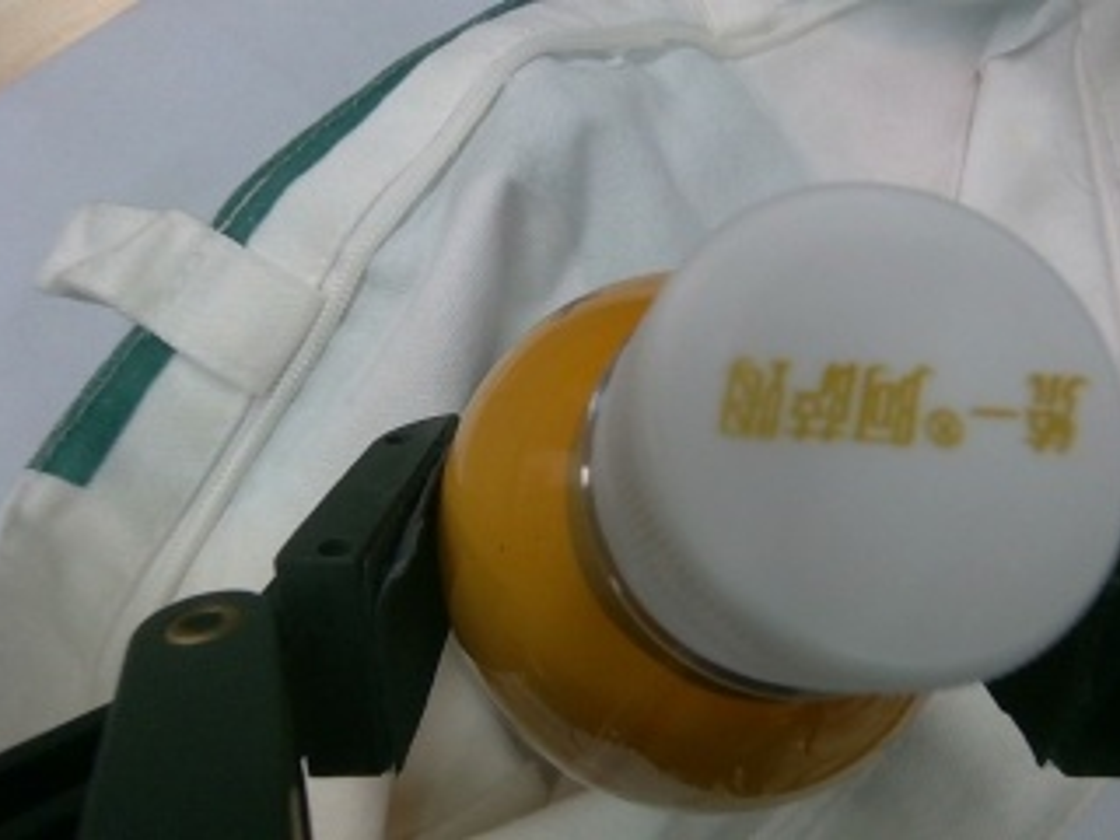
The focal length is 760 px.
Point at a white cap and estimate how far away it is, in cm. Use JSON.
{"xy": [859, 435], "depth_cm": 4.8}
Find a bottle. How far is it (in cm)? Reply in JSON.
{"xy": [789, 477], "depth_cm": 4.7}
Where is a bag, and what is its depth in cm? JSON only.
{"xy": [526, 169], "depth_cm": 14.5}
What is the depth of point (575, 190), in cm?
15.5
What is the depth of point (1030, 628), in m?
0.047
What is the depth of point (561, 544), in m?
0.070
